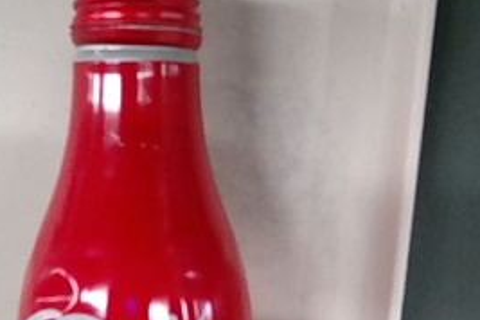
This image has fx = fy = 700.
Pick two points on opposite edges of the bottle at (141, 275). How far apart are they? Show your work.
True size ≈ 4.5 cm
Opposite edges: (26, 275), (243, 275)
Size in the image = 243 - 26 = 217 px
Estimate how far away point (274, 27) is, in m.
0.181
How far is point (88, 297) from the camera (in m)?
0.132
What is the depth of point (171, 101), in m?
0.141
